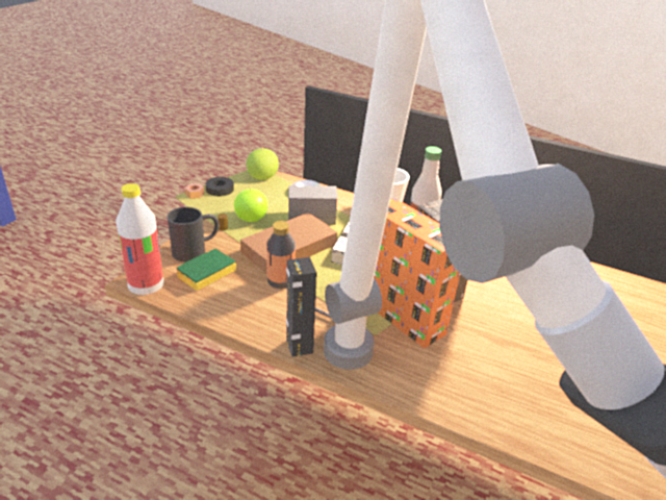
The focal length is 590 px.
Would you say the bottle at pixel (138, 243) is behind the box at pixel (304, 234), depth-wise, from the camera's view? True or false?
False
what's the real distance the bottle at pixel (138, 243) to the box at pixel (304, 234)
0.35 metres
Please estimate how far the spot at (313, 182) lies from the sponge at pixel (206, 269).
0.44 metres
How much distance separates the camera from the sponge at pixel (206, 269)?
1.16 metres
